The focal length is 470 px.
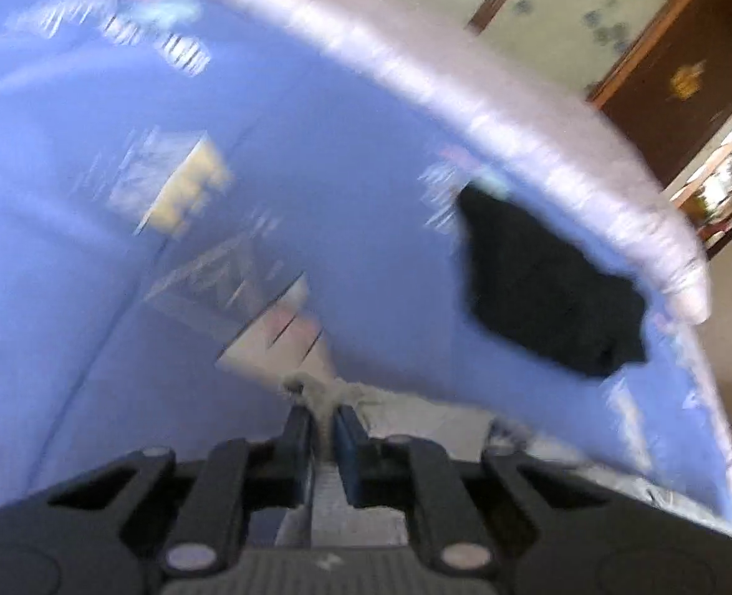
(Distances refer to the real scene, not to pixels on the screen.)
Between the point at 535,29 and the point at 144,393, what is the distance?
224.2 cm

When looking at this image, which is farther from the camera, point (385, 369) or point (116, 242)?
point (385, 369)

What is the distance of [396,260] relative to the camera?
436mm

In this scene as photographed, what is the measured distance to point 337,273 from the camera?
0.378 meters

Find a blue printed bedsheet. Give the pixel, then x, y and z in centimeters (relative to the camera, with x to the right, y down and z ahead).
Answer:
[5, 162], at (-26.1, -10.2, 25.3)

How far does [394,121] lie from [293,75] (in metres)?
0.172

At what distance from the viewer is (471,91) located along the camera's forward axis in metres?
0.800

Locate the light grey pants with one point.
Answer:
(416,411)

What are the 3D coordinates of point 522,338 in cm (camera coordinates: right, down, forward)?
(15.7, 4.0, 44.4)

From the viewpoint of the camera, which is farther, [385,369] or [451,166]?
[451,166]

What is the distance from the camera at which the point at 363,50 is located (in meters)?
0.728

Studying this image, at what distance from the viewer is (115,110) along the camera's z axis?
354 millimetres

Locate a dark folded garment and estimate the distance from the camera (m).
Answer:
(547, 287), 0.460 m

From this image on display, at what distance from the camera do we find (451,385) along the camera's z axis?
14.45 inches

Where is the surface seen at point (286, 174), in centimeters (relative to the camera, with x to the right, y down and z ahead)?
(-7.5, -11.8, 42.9)

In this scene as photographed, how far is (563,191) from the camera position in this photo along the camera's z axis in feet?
2.752

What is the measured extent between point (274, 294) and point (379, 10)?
900 mm

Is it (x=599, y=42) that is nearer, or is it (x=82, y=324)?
(x=82, y=324)

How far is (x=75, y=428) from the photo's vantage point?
0.616 ft

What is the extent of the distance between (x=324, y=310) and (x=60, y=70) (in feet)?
1.173
